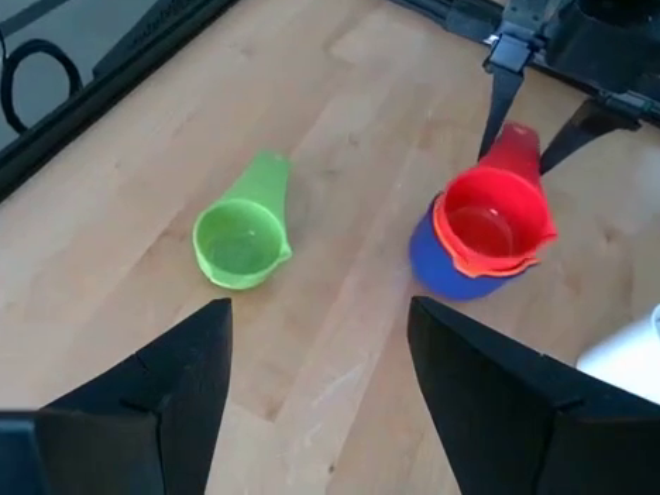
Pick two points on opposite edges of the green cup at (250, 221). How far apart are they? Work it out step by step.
True size ≈ 6.8 cm
Opposite edges: (223, 195), (288, 257)
Apparent size = √((288 - 223)² + (257 - 195)²) = 90 px
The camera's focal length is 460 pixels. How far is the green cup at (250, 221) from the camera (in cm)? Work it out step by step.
Distance from the camera = focal length · true size / apparent size = 460 · 6.8 / 90 = 34.8 cm
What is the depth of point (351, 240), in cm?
38.4
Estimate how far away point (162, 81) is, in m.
0.442
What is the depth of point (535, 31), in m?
0.305
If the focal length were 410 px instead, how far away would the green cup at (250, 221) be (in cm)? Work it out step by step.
Distance from the camera = focal length · true size / apparent size = 410 · 6.8 / 90 = 31.0 cm
